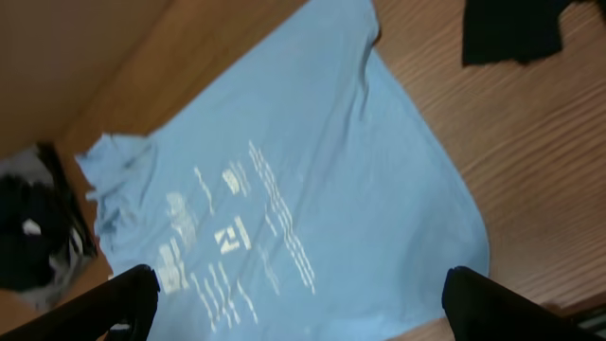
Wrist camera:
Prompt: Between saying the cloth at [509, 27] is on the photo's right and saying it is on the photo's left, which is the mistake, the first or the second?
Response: the second

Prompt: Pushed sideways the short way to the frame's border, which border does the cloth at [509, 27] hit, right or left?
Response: right

